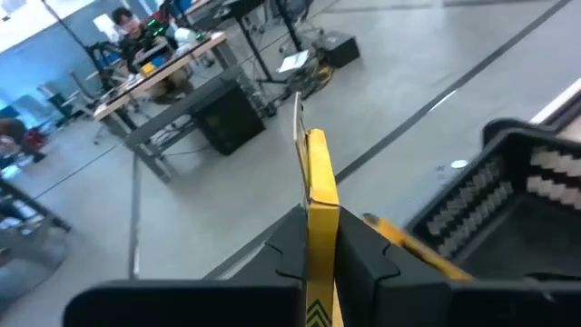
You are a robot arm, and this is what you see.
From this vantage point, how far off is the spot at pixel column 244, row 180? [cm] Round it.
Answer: 245 cm
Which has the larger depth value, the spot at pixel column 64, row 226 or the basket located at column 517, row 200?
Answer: the spot at pixel column 64, row 226
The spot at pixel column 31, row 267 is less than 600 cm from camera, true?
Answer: yes
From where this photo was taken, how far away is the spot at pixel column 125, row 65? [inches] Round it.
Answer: 116 in
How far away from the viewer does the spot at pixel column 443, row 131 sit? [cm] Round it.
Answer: 181 cm
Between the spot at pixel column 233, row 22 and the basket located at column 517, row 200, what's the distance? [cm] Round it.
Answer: 374 cm
